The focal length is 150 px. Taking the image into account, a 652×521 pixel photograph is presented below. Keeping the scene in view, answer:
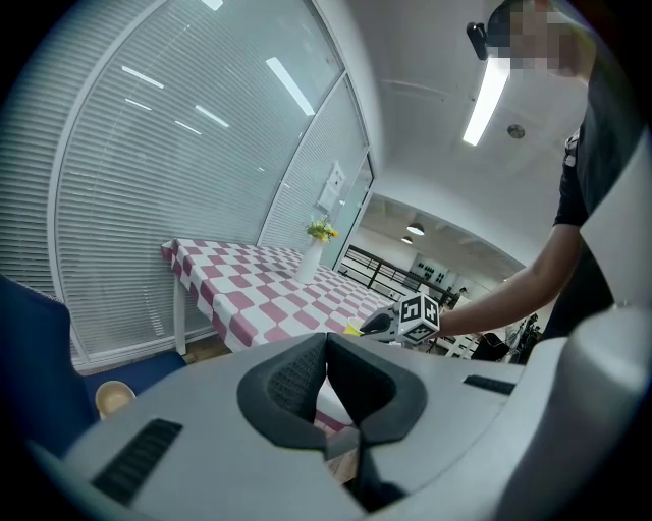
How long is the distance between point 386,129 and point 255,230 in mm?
2796

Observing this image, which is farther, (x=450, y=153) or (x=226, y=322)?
(x=450, y=153)

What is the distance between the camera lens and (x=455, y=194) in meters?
2.267

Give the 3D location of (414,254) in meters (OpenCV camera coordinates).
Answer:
(2.676, -0.145, 4.391)

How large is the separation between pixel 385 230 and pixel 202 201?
4778 millimetres

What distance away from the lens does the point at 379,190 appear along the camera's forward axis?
9.228 feet

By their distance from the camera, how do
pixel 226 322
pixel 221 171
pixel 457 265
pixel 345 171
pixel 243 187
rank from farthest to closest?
1. pixel 457 265
2. pixel 345 171
3. pixel 243 187
4. pixel 221 171
5. pixel 226 322

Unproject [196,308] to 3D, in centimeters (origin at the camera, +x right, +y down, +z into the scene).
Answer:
(-88.0, 33.0, 81.0)

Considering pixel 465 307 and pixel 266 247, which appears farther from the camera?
pixel 266 247

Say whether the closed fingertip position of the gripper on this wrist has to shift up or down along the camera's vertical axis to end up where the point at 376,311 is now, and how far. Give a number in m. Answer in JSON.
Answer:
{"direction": "down", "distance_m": 0.094}

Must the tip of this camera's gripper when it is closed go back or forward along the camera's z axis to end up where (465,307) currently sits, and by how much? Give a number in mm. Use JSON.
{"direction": "forward", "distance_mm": 167}

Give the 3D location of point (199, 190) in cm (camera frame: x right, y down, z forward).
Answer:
(-63.3, -33.9, 58.4)

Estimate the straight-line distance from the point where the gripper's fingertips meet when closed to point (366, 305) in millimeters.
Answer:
807

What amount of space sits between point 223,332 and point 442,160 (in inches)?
155.66

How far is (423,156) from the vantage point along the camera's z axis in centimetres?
248.6

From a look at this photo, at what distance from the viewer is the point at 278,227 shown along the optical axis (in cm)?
120.5

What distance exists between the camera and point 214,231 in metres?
0.750

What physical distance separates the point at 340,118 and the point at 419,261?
445.4cm

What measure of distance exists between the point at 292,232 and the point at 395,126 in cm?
315.5

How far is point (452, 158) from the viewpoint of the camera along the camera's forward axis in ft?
7.355

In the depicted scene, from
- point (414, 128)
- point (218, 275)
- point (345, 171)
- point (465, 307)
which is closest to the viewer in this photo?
point (465, 307)

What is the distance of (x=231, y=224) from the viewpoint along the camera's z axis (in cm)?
83.6

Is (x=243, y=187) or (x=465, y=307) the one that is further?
(x=243, y=187)

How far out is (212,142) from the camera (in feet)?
1.707

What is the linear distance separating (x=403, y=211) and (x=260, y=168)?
4508 mm

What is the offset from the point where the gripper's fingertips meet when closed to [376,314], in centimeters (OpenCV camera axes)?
(12.5, 10.0, 28.8)

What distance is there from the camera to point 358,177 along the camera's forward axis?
7.108ft
